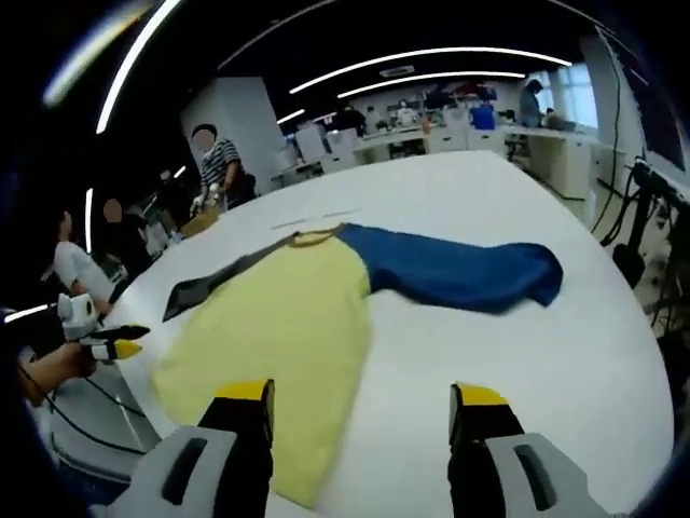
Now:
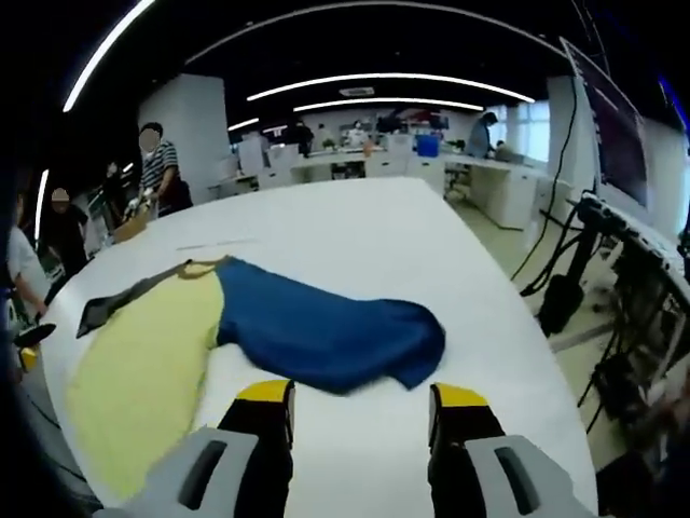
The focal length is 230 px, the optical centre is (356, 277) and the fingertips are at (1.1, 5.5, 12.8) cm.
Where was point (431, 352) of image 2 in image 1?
[555, 278]
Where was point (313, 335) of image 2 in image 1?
[461, 273]
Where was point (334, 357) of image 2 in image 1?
[484, 288]
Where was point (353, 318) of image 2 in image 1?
[487, 259]
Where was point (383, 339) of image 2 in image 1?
[517, 272]
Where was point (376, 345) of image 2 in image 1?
[514, 277]
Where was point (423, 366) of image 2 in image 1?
[551, 289]
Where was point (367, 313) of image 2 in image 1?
[497, 255]
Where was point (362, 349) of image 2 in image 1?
[505, 279]
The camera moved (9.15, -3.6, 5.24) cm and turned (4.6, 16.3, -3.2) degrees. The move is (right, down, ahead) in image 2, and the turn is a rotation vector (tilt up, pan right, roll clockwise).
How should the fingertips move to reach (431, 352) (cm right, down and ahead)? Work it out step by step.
In image 1: (555, 278)
Lens distortion: noticeable, but triangulation still works here
Without the rotation = (555, 278) rotated by (-4.6, -16.3, 3.2) degrees = (461, 303)
Disparity in y = 303 - 352 = -49 px
Pixels from centre = 303 - 277 = 26 px
Depth = (focal length · move down - pixels from centre · move ahead) / disparity = (230 · (-3.6) - 26 · 5.24) / (-49) = (-828 - 136.24) / (-49) = -964.24 / (-49) = 19.7 cm
Right of the camera ≈ 7.0 cm
Down from the camera ≈ 7.0 cm
From the fingertips = (right, down, depth) - fingertips = (7.0, 7.0, 19.7) - (1.1, 5.5, 12.8) = (5.9, 1.5, 6.9) cm
Between the fingers? no
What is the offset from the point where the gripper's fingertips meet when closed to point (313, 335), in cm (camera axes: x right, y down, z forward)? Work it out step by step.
In image 1: (461, 273)
Lens distortion: too large to triangulate
Depth ≈ 22.0 cm
Right of the camera ≈ -4.3 cm
Down from the camera ≈ 5.7 cm
From the fingertips = (right, down, depth) - fingertips = (-4.3, 5.7, 22.0) - (1.1, 5.5, 12.8) = (-5.4, 0.2, 9.2) cm
Between the fingers? no
